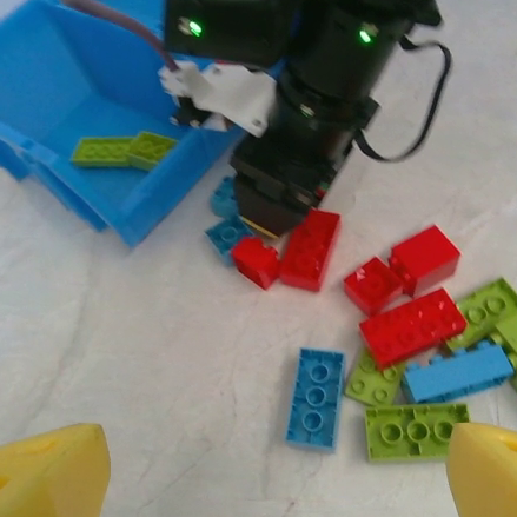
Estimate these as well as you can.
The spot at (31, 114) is 32 millimeters above the table.
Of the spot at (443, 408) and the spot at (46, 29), the spot at (443, 408) is lower.
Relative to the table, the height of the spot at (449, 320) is 36 millimeters.
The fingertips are 229 millimeters off the table.
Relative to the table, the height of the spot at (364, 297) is 21 millimeters.
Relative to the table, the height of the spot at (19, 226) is 0 millimeters.
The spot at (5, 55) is 92 millimeters above the table.
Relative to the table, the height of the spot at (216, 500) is 0 millimeters.
